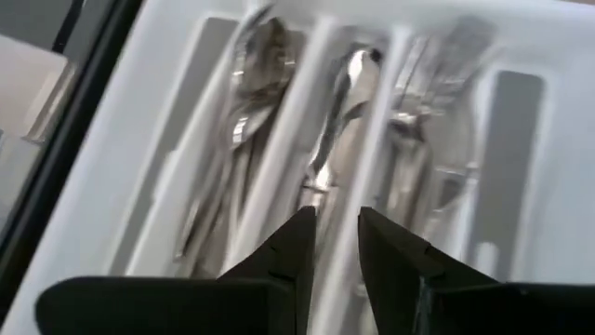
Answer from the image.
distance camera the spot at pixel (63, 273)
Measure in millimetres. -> Approximately 200 millimetres
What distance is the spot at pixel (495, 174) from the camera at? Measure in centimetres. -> Approximately 20.2 centimetres
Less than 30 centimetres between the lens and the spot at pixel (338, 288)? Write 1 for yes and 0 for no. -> 1
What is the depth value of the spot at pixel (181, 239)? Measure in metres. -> Approximately 0.214 metres
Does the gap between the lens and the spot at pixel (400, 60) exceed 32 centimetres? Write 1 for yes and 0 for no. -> 0
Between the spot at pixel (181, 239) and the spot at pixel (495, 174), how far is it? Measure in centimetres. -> Approximately 22.2 centimetres
